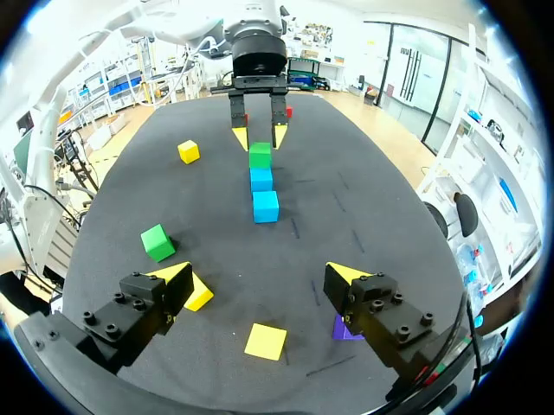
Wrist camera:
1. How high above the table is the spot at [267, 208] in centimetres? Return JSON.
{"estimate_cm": 2.8}
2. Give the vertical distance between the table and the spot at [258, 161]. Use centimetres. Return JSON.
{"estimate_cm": 4.5}
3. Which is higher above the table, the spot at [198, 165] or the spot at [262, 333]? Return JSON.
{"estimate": "spot at [262, 333]"}
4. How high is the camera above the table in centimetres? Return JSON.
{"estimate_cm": 20.0}
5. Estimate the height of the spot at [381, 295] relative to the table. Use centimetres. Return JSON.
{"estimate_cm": 13.2}
